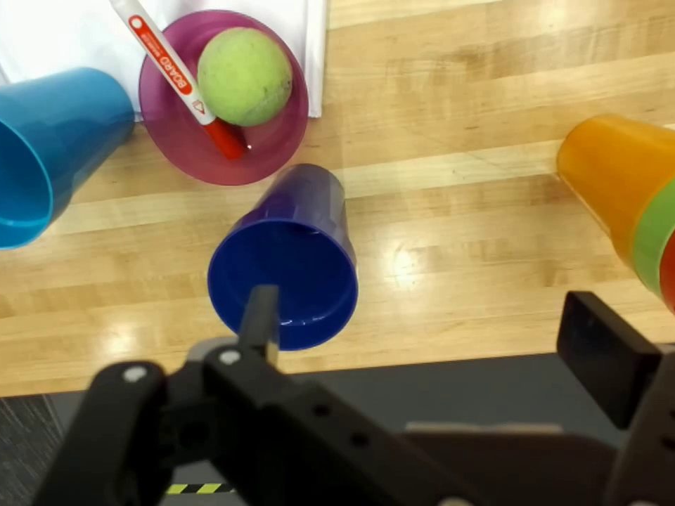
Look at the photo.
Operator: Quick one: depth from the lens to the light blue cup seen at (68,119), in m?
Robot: It's about 0.314 m away.
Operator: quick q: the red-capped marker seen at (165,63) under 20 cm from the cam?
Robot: No.
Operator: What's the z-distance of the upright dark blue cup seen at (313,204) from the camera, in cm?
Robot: Depth: 32.0 cm.
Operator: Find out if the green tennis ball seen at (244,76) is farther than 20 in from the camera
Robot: No.
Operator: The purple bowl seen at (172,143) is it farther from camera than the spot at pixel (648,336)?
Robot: No.
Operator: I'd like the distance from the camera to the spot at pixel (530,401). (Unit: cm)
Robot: 162.5 cm or so.
